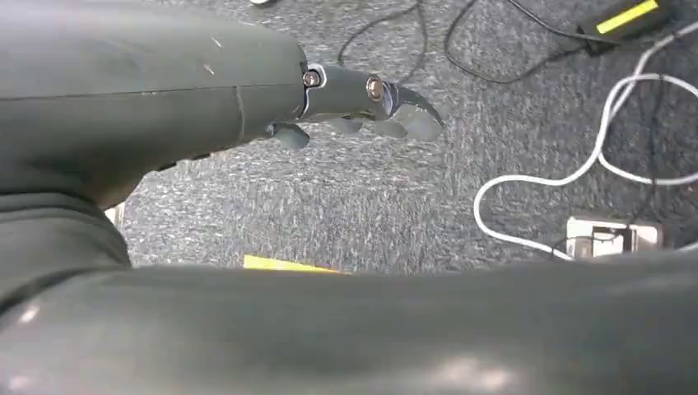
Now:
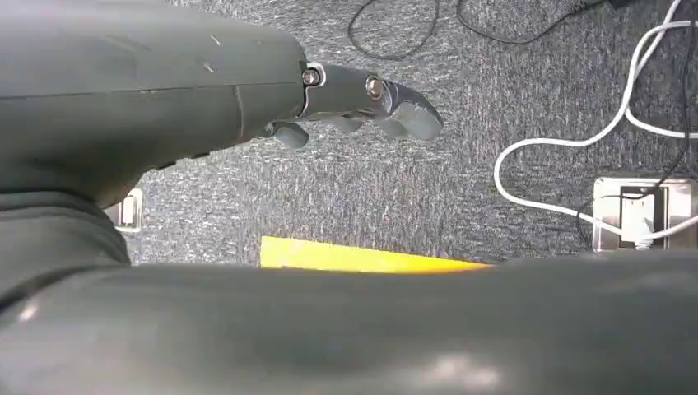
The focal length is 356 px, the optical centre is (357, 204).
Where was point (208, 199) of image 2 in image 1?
[192, 215]
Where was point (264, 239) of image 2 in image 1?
[247, 258]
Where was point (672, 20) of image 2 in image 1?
[642, 72]
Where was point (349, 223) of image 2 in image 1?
[332, 247]
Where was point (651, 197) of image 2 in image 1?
[620, 237]
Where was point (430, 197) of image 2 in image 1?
[412, 226]
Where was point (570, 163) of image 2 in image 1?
[547, 201]
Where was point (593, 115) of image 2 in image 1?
[568, 156]
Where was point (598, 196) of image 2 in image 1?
[571, 234]
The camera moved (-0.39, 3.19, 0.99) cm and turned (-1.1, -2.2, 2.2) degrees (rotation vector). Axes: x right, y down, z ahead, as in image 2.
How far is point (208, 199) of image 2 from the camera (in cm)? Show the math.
In image 1: (192, 215)
Lens distortion: small
Corrected for the turn = (192, 215) rotated by (1.1, 2.2, -2.2) degrees = (209, 214)
Shift in y = 214 - 199 = 15 px
Pixels from centre = 214 - 204 = 10 px
Depth = (focal length * move down - pixels from centre * move ahead) / shift = (356 * 3.19 - 10 * 0.99) / 15 = (1135.64 - 9.9) / 15 = 1125.74 / 15 = 75.0 cm
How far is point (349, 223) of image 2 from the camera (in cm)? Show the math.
In image 1: (332, 247)
Lens distortion: small
Corrected for the turn = (332, 247) rotated by (1.1, 2.2, -2.2) degrees = (347, 241)
Shift in y = 241 - 223 = 18 px
Pixels from centre = 241 - 204 = 37 px
Depth = (focal length * move down - pixels from centre * move ahead) / shift = (356 * 3.19 - 37 * 0.99) / 18 = (1135.64 - 36.63) / 18 = 1099.01 / 18 = 61.1 cm
